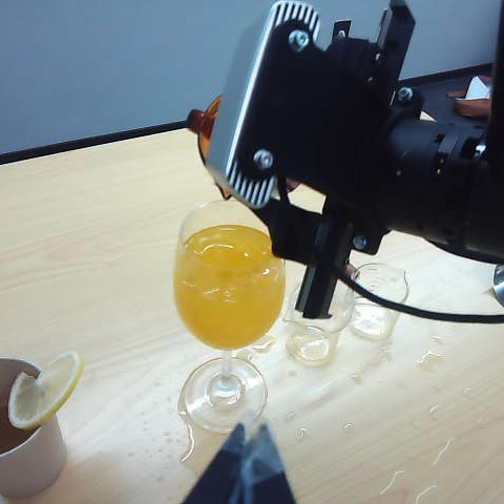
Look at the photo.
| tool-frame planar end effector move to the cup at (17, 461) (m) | 0.171 left, 0.187 down |
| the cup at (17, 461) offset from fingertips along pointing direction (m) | 0.138 |
